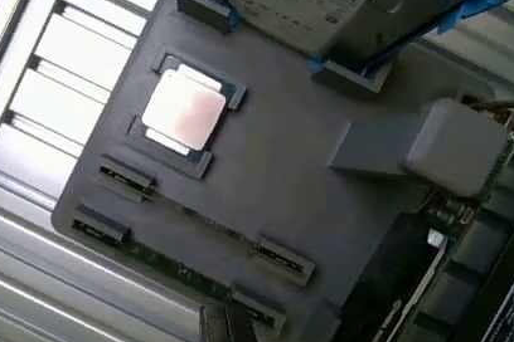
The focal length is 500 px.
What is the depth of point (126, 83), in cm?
31.4
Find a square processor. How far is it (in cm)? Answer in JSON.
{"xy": [187, 104], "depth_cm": 29.9}
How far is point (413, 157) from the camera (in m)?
0.176
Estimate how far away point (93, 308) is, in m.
0.331
